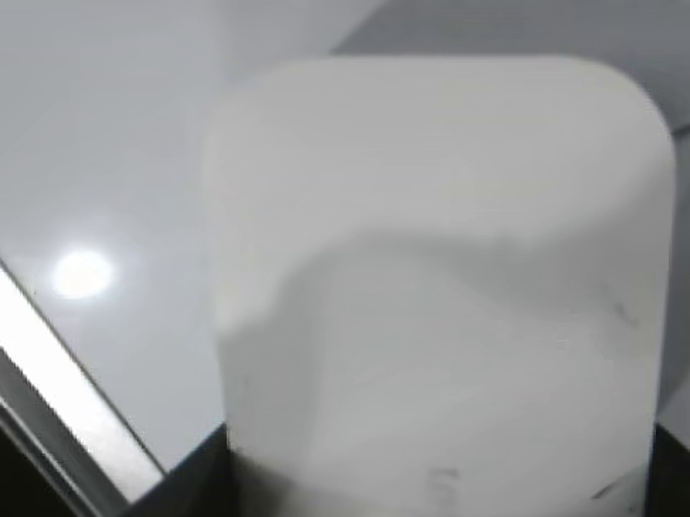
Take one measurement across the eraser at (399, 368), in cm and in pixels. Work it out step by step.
Actual size ≈ 5.9 cm
Endpoints: (221, 368), (659, 368)
Size in the image = 659 - 221 = 438 px
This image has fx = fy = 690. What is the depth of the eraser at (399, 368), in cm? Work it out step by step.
Depth = focal length × actual size / size in the image = 690 × 5.9 / 438 = 9.3 cm
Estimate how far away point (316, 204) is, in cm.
8.7
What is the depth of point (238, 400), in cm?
9.6
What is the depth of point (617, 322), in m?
0.091
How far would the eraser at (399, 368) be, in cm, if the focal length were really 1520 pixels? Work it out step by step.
Depth = focal length × actual size / size in the image = 1520 × 5.9 / 438 = 20.5 cm
